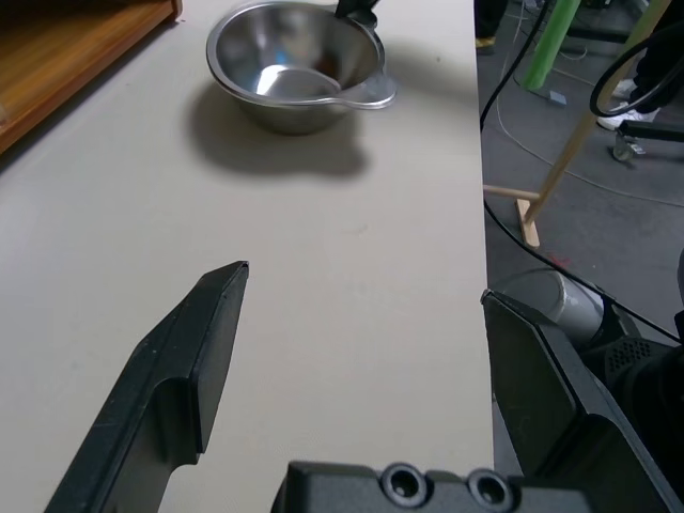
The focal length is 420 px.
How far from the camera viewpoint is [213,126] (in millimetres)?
311

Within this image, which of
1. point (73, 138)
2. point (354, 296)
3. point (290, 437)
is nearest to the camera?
point (290, 437)

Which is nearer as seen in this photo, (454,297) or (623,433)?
(623,433)

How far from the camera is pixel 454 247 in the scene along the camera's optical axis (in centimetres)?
26.7

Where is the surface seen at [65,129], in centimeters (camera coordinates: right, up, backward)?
(-19.9, 9.2, -30.0)

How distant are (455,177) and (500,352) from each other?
0.23 metres

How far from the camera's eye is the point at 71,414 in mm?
183

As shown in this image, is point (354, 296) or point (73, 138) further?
point (73, 138)

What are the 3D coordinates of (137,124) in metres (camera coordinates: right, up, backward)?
(-0.150, 0.098, -0.308)

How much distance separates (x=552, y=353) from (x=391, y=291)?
0.532 ft

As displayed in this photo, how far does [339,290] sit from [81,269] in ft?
0.47

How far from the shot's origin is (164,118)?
1.030ft

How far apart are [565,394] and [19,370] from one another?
228mm

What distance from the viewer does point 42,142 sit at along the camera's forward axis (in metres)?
0.29

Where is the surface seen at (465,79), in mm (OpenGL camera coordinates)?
(115, 165, -388)

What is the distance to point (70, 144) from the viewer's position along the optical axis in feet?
0.95

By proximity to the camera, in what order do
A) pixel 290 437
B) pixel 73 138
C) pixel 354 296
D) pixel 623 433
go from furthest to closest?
1. pixel 73 138
2. pixel 354 296
3. pixel 290 437
4. pixel 623 433

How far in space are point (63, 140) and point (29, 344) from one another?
15.9cm

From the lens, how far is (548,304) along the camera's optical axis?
382mm

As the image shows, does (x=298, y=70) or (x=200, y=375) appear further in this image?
(x=298, y=70)

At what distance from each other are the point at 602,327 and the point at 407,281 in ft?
0.76

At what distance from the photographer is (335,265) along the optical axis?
249mm

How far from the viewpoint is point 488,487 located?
2.43 inches
